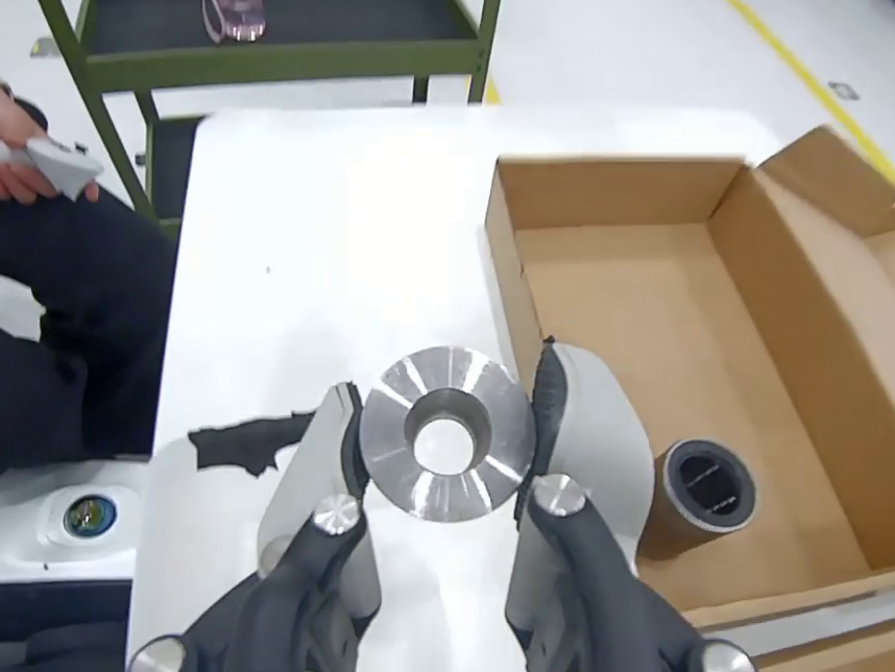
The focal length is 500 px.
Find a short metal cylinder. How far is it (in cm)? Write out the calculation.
Pixel: (702, 480)
Endpoints: (694, 547), (713, 442)
Span in pixels = sqrt((713 - 694)**2 + (547 - 442)**2) = 107 px
Physical span ~ 5.6 cm
Distance = focal length * physical span / span in pixels = 500 * 5.6 / 107 = 26.2 cm
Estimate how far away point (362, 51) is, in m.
0.773
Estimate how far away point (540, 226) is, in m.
0.417
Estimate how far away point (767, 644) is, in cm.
27.3
